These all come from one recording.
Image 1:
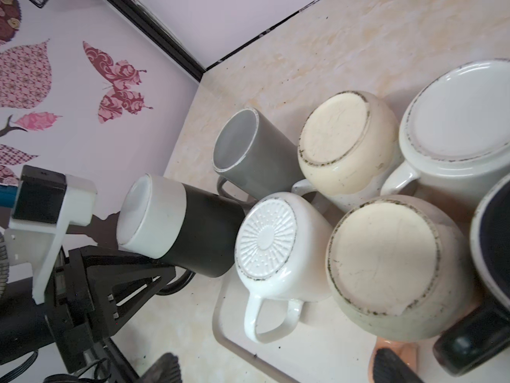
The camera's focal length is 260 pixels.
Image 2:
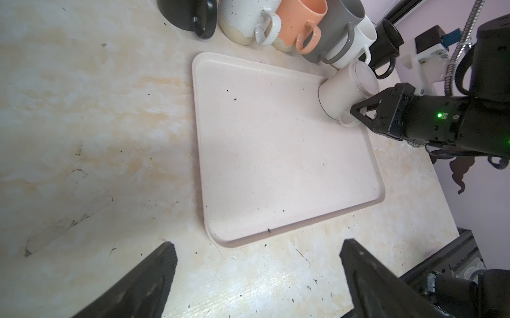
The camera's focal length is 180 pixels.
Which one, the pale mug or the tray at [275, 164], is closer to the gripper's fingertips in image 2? tray
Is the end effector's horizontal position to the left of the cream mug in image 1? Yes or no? yes
